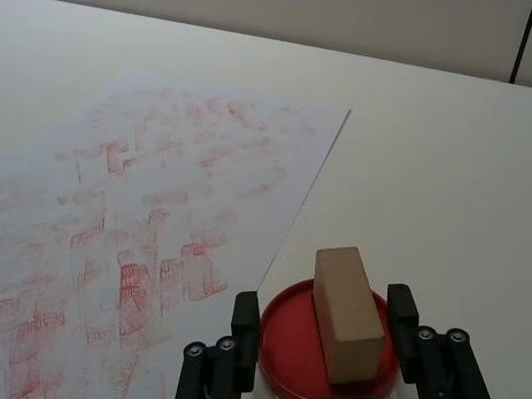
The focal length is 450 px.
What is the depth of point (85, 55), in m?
0.442
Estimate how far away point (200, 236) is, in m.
0.250
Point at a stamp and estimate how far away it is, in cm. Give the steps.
Position in the image: (349, 313)
Opposite edges: (336, 247), (361, 381)
Apparent span = √((361 − 336)² + (381 − 247)²) = 136 px
Actual span ≈ 5.3 cm
Depth = focal length × actual span / apparent span = 450 × 5.3 / 136 = 17.5 cm
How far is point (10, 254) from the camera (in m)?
0.234
